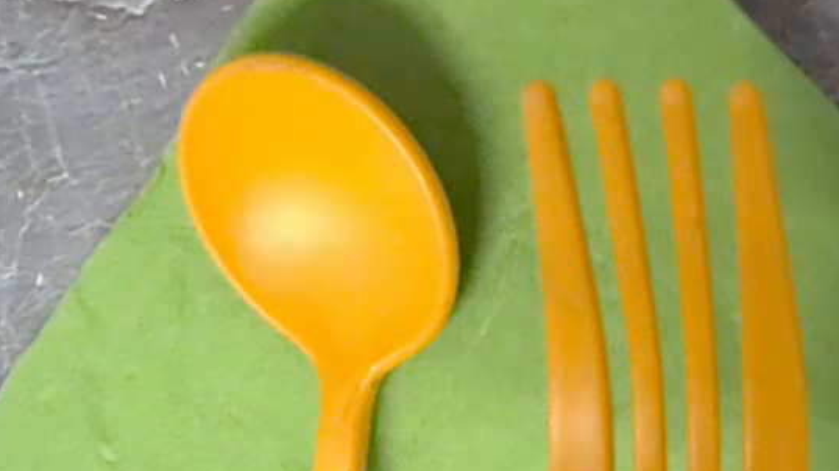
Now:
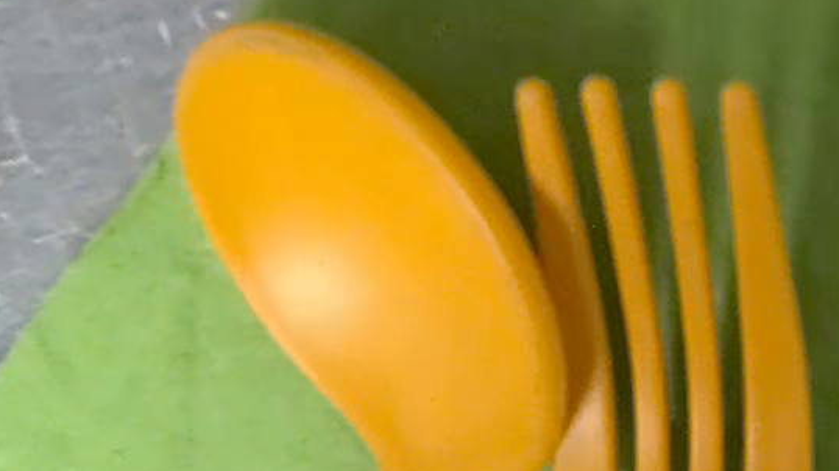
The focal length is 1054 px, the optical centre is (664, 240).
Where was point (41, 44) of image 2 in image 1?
[79, 94]
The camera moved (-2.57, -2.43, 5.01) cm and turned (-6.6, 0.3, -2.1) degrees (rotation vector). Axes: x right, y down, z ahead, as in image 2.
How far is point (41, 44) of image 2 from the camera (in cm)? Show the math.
Match in image 1: (79, 94)
Lens distortion: small, but non-square pixels can throw off triangulation
Depth by eye ≈ 11.2 cm
